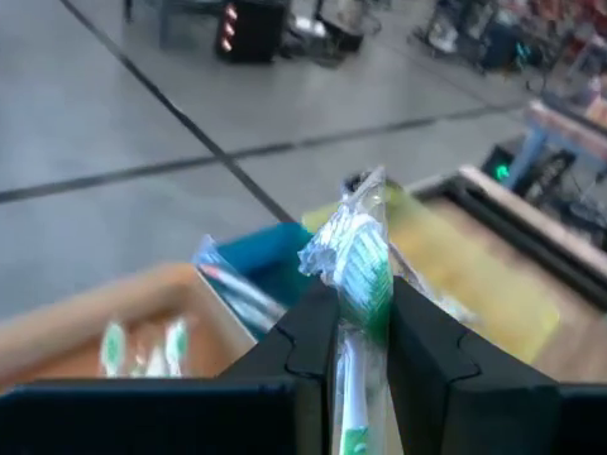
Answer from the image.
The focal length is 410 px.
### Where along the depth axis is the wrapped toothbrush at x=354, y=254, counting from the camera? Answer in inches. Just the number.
3.9

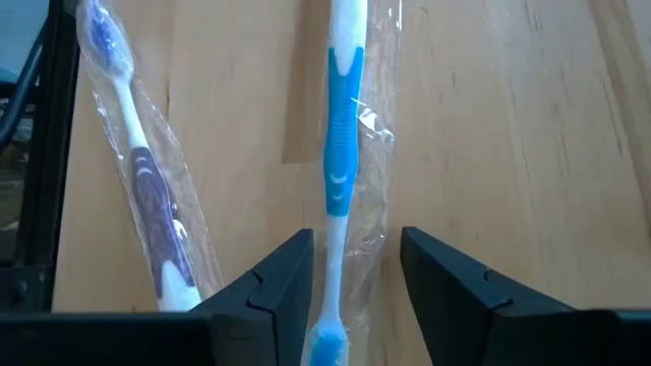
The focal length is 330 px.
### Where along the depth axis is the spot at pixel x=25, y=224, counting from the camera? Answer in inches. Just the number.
5.0

